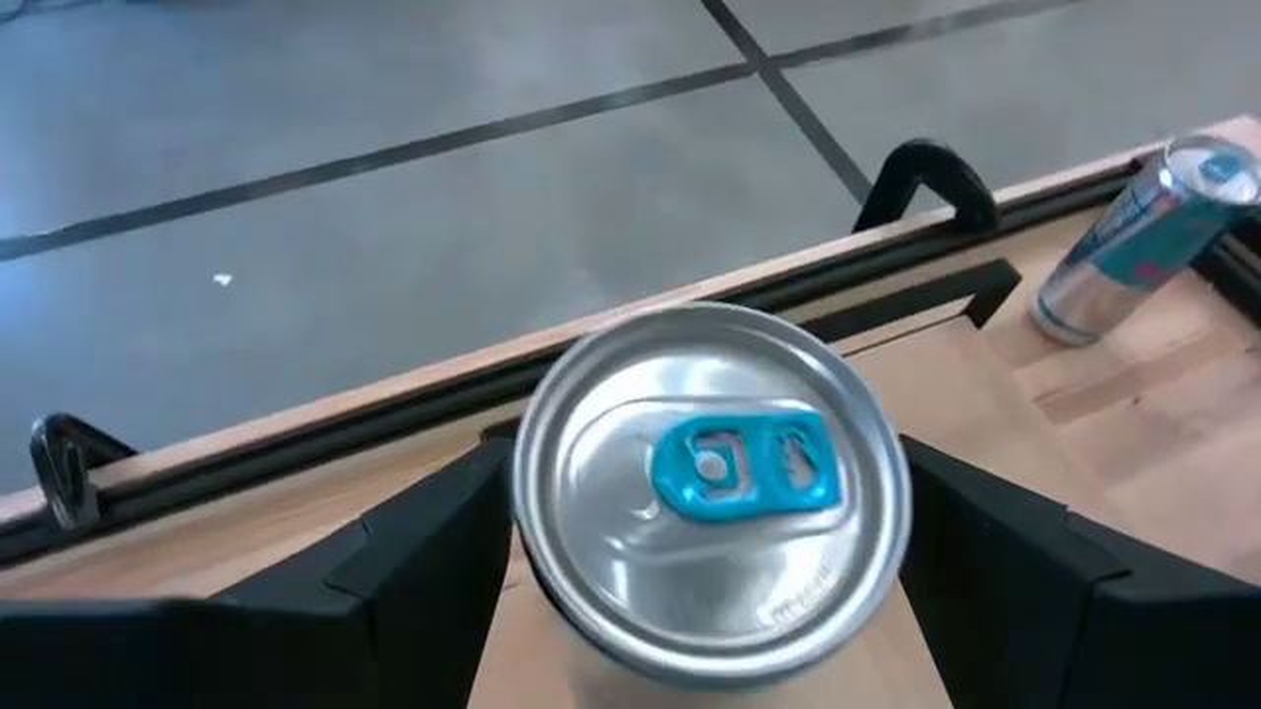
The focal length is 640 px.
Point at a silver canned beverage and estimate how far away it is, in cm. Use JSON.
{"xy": [712, 485], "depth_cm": 9.1}
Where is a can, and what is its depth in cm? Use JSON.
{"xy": [1193, 190], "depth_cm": 33.1}
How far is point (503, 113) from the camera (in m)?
1.863
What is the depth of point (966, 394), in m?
0.246
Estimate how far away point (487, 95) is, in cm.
190.1
